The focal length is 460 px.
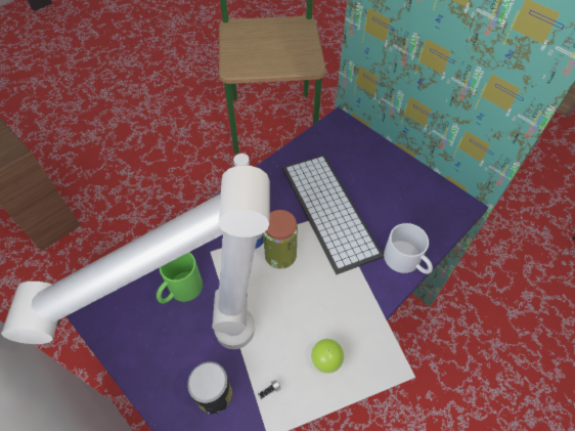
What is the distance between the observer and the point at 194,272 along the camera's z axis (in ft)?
3.333

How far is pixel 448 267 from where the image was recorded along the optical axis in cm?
153.0

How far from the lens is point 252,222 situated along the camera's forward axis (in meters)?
0.606

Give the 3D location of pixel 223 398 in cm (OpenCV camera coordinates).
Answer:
(-12.2, 35.0, 88.6)

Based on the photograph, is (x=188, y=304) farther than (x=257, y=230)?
Yes

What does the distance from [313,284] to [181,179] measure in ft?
3.988

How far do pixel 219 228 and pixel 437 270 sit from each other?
1.161 m

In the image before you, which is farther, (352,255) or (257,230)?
(352,255)

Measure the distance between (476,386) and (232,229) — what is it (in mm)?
1369

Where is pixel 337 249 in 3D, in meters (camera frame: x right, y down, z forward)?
(0.123, 0.084, 1.134)

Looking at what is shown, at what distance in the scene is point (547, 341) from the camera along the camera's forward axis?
5.580ft

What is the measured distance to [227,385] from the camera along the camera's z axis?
2.890 ft

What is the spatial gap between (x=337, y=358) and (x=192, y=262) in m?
0.386

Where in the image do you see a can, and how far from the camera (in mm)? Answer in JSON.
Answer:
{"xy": [210, 387], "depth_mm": 863}

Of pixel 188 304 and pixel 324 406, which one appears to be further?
pixel 188 304

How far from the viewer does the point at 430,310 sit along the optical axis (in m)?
1.770

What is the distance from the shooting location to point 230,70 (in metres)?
1.865

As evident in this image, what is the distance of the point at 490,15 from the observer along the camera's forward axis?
90.7cm

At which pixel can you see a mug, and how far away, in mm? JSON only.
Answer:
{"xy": [407, 245], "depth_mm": 1156}

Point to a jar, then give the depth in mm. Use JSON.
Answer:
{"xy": [280, 240], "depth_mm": 1012}
